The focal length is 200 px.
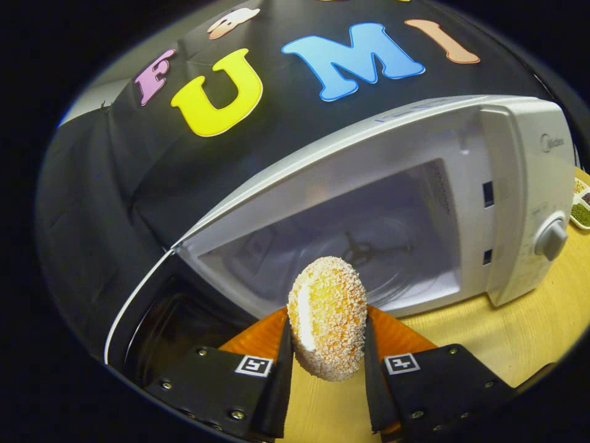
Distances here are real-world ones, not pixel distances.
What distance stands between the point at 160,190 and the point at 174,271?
0.572 metres

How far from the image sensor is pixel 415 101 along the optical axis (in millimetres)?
371

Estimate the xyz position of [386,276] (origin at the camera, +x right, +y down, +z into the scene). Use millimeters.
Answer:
(129, 90, 249)

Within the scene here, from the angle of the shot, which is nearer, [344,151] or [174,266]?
[344,151]

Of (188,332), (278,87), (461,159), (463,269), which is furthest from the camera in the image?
(278,87)

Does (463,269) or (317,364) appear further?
(463,269)

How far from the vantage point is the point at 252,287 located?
256 mm

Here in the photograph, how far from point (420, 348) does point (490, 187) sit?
5.00 inches

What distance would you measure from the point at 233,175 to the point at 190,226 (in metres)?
0.257

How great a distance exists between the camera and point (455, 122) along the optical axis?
71 millimetres

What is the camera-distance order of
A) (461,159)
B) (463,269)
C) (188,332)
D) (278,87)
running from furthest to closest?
(278,87), (188,332), (463,269), (461,159)

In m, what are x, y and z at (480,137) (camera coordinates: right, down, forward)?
(0.109, -0.061, 0.068)

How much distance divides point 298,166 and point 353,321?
0.113 m

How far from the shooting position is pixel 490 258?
116 millimetres

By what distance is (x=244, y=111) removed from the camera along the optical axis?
0.487 metres

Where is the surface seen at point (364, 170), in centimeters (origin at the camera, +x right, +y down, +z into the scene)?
(4.1, -3.5, 11.1)

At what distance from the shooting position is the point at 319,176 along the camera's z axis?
121mm

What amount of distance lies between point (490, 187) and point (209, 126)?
0.678m

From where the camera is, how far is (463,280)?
5.85 inches

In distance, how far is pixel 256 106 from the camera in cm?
48.2

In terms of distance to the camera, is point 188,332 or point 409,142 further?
point 188,332

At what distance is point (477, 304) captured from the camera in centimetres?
14.9
